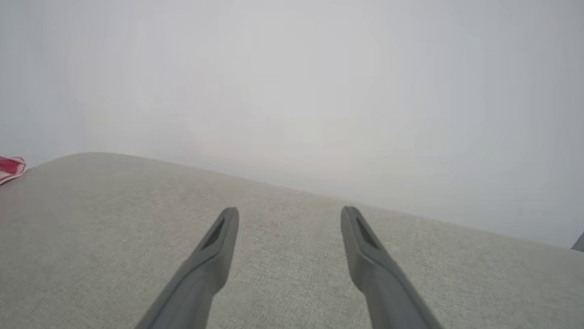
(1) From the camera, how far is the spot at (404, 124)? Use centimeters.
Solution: 42.8 centimeters.
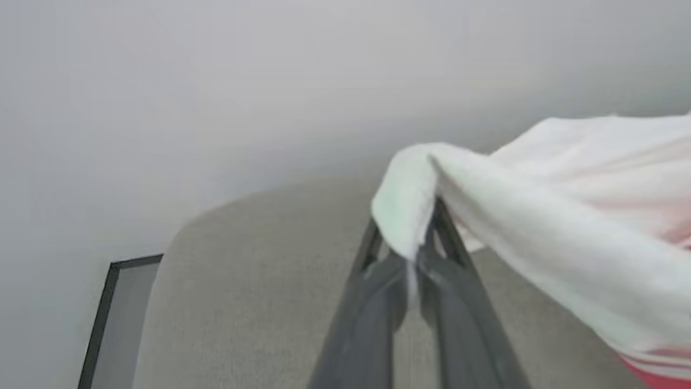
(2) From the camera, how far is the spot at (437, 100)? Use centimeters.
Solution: 52.4 centimeters.
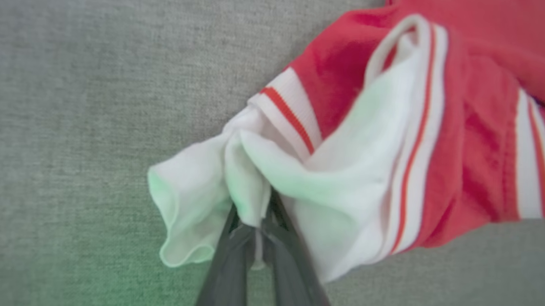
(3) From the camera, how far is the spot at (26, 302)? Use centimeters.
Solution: 9.2 centimeters.
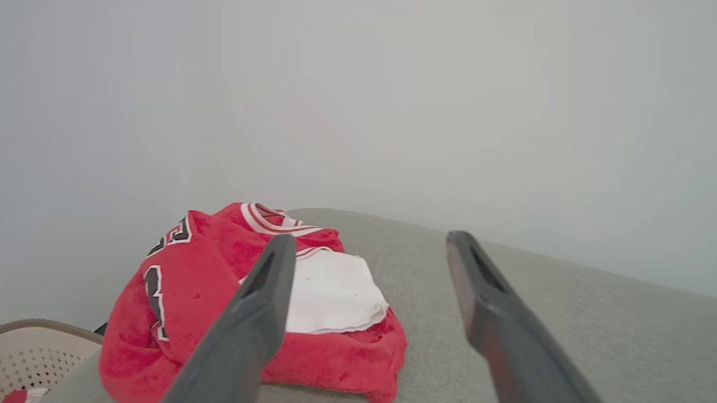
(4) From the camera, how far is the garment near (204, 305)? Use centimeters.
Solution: 28.3 centimeters.
